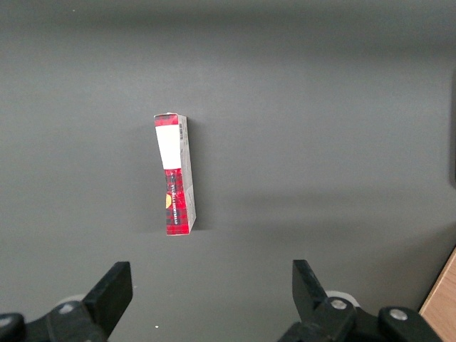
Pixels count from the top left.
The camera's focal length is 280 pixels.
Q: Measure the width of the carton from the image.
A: Around 0.047 meters.
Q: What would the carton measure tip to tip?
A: Around 0.219 meters.
